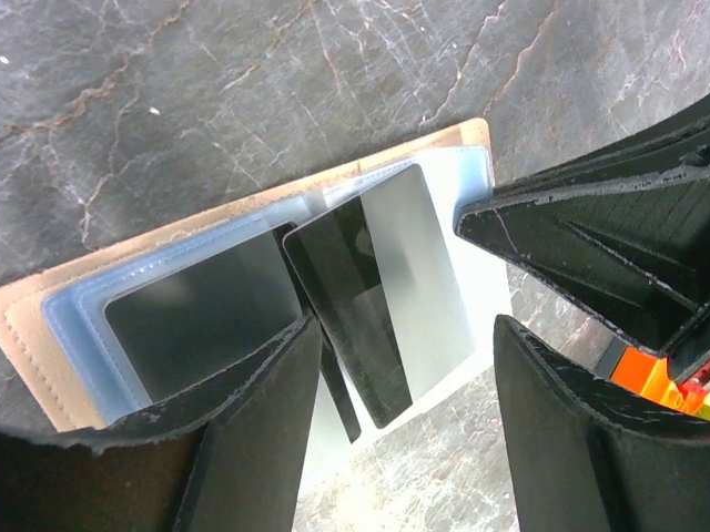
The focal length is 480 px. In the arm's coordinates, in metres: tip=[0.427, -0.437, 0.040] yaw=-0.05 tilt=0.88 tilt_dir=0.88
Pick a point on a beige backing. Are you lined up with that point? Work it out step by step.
Beige backing: pixel (12, 316)
Going straight down, the gripper lands at: (364, 308)
Error right in the picture ≈ -0.095 m
Error up in the picture ≈ 0.015 m
Picture right, in the arm's axes = (cos(yaw), sin(yaw)) = (cos(-0.05), sin(-0.05)) = (0.999, -0.050)
Picture up, in the arm's axes = (-sin(yaw), cos(yaw)) = (0.050, 0.999)
Move = error right · picture right + error up · picture up = -0.095 · (0.999, -0.050) + 0.015 · (0.050, 0.999) = (-0.094, 0.020) m
Target = tip + move = (0.427, -0.437) + (-0.094, 0.020) = (0.333, -0.417) m
Length of the move = √((-0.094)² + 0.020²) = 0.096 m
Lined up (within 0.02 m)? 0.096 ≥ 0.02, so no
